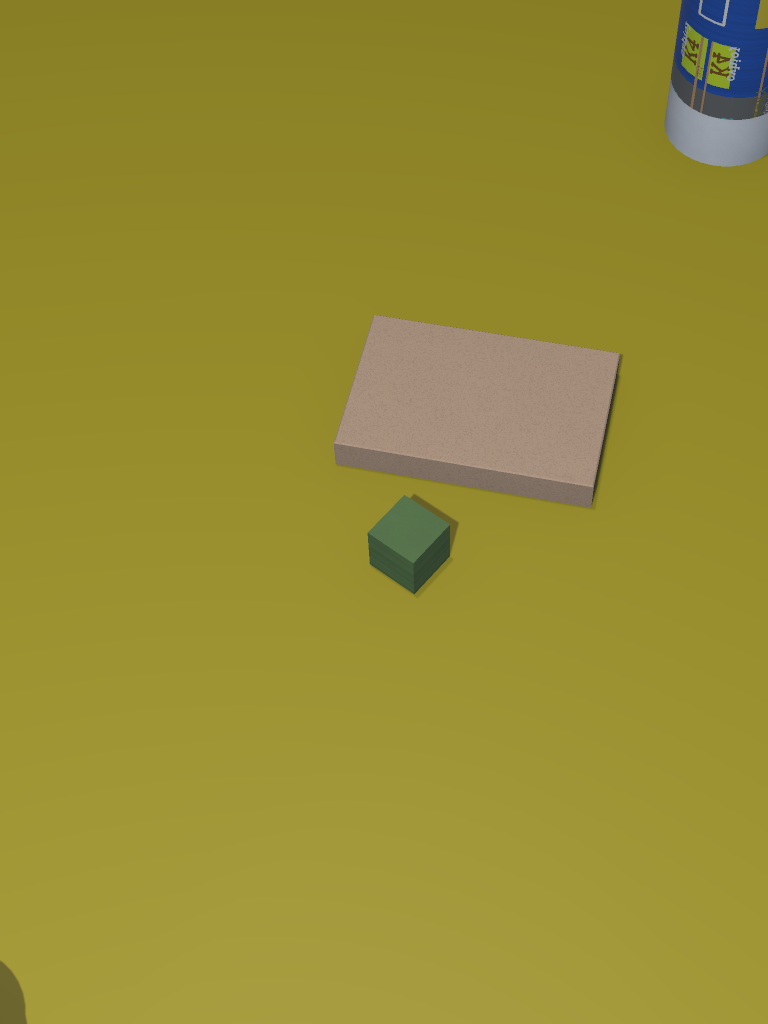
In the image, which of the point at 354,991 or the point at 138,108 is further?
the point at 138,108

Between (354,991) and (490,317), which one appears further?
(490,317)

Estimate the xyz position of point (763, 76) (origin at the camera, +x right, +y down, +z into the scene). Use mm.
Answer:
(234, -269, 1014)

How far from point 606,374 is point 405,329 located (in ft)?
0.401

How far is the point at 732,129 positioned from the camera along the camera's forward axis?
1048 millimetres

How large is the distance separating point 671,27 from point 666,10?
1.8cm

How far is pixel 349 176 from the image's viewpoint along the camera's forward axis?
3.544ft

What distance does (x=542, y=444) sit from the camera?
925mm

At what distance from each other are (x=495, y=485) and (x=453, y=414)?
1.90 inches

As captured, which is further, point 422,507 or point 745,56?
point 745,56

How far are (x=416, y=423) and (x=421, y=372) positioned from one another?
37mm

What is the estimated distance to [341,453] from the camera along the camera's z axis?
937 millimetres

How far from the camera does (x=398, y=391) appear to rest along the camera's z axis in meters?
0.950

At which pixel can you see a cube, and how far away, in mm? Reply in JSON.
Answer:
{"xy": [409, 544], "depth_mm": 878}

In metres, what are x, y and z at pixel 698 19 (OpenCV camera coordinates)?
(0.191, -0.299, 0.996)

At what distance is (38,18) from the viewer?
3.873 feet

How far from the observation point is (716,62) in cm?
100.9

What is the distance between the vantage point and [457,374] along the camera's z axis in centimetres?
95.5
